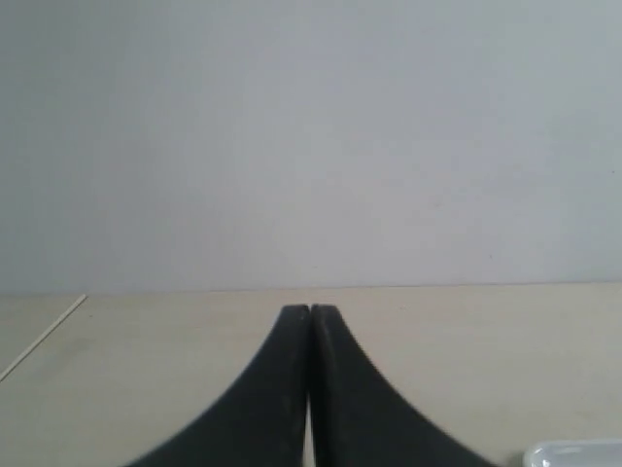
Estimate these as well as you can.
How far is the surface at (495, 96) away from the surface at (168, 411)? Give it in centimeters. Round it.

52 centimeters

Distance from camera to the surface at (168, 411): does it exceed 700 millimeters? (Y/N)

N

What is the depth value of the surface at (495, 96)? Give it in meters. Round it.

0.61 meters

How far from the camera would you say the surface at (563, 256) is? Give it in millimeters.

683 millimeters

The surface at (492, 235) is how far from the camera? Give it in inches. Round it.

27 inches

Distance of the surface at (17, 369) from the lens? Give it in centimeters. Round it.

56 centimeters

